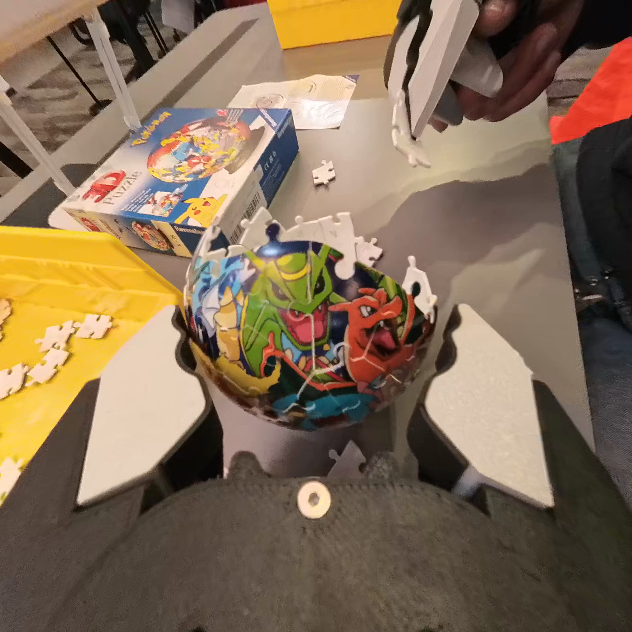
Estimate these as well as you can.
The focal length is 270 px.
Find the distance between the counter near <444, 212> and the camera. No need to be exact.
The depth is 25 centimeters.
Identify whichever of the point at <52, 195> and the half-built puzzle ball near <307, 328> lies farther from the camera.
The point at <52, 195>, it's more distant.
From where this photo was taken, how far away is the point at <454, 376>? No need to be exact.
Looks like 8 centimeters.
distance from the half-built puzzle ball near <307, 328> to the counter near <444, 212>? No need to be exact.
roughly 24 centimeters
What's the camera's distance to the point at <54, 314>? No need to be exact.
Its depth is about 27 centimeters.
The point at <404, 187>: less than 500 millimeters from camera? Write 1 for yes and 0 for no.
1
